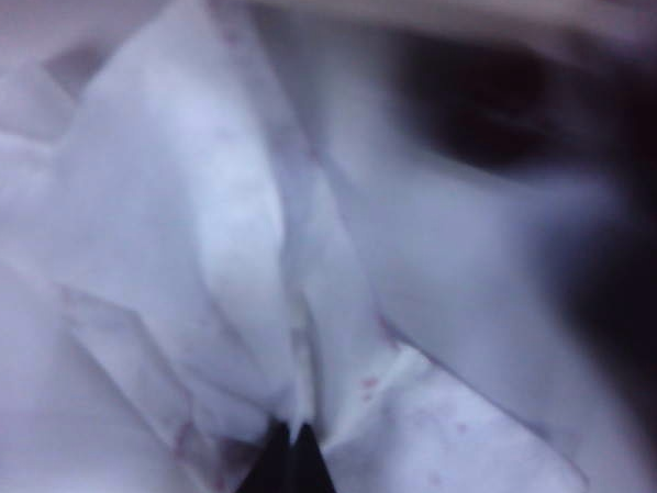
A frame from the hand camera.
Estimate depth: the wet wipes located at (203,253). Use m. 0.113 m
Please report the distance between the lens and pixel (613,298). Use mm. 110 mm
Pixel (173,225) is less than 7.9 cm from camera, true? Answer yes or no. no
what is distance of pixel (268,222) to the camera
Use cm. 11.3 cm
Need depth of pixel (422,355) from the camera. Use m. 0.109 m
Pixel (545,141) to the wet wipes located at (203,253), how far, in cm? 7.9 cm
